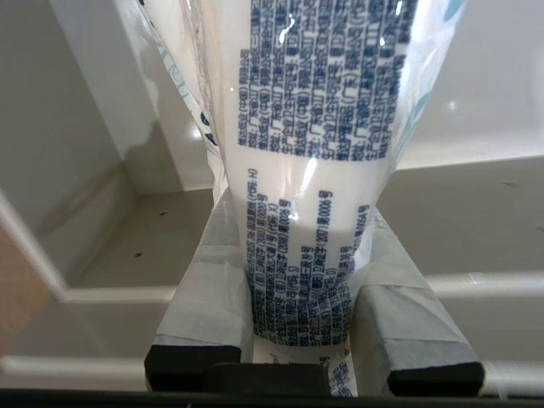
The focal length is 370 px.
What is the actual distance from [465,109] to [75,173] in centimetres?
36.3

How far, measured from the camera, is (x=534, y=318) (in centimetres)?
21.9

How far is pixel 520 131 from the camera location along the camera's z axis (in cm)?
34.7

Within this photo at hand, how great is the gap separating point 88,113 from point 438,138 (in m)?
0.343

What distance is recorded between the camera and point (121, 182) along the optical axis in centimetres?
39.9

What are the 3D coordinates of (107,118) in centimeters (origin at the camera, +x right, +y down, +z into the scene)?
(-17.2, -8.9, 38.0)

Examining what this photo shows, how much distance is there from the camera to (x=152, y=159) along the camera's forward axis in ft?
1.322

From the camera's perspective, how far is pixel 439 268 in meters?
0.263

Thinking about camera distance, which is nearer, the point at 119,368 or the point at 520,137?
the point at 119,368

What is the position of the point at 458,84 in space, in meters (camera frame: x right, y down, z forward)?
(0.165, -0.106, 0.331)

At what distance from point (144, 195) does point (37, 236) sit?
15.2 cm

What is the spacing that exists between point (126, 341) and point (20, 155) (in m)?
0.164

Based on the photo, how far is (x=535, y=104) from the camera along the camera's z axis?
33.3 centimetres

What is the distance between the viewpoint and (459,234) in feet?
0.944

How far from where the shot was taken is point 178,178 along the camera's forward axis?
414 mm

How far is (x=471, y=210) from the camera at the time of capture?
30.8cm

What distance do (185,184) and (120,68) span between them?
0.135 m

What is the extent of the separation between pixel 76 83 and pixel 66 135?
5.7cm

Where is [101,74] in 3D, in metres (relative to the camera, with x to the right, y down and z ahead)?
(-0.168, -0.127, 0.356)
